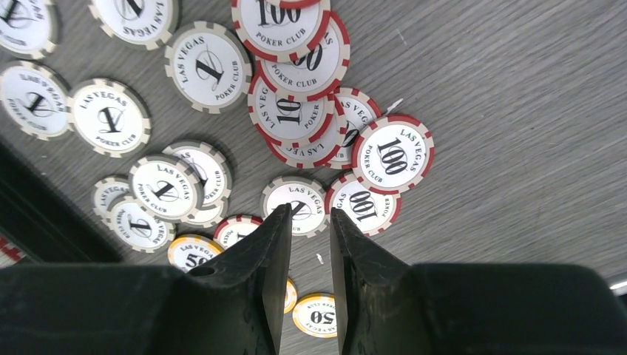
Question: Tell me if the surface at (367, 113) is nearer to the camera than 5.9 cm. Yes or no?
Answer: No

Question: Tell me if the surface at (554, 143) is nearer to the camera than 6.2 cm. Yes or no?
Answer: No

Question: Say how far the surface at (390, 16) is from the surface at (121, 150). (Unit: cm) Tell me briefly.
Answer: About 14.4 cm apart.

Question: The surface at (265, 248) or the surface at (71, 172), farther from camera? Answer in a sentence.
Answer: The surface at (71, 172) lies farther out.

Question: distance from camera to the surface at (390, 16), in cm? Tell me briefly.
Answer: 13.0 cm.

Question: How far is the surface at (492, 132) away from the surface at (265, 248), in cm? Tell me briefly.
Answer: Approximately 12.0 cm.

